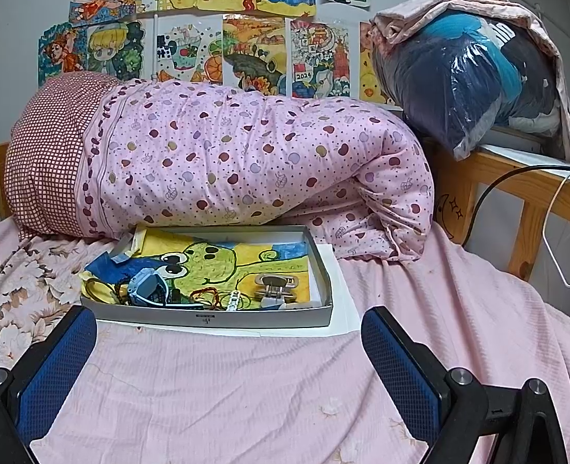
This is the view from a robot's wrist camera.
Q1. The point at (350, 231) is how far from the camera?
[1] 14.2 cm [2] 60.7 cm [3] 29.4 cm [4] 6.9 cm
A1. 2

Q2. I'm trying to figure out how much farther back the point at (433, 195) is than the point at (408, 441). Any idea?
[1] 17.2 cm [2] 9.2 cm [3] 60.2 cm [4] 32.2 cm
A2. 4

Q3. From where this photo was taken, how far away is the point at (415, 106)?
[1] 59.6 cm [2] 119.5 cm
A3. 1

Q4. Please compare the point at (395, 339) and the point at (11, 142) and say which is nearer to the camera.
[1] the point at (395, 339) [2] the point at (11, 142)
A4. 1

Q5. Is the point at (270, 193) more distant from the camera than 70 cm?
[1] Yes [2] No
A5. 2

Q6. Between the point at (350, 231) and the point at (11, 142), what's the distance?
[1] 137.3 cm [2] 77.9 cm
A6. 2

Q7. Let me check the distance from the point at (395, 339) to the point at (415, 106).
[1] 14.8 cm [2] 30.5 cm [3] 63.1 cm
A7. 3

